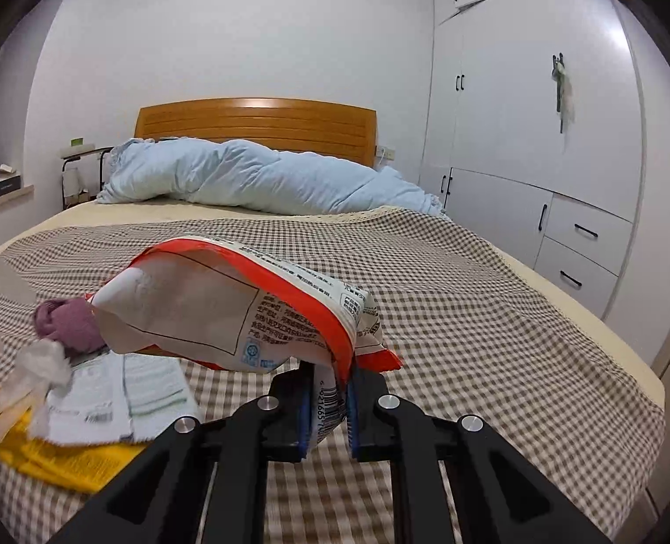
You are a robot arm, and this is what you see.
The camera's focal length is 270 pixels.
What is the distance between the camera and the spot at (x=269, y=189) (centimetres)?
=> 74.4 centimetres
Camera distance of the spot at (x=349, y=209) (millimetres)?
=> 766 millimetres
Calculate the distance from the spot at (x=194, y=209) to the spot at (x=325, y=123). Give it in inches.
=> 49.8 inches
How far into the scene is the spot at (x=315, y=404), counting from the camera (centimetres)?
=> 8.5 centimetres
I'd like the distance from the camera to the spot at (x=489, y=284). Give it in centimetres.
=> 44.8 centimetres
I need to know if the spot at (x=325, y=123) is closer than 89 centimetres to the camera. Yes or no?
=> No
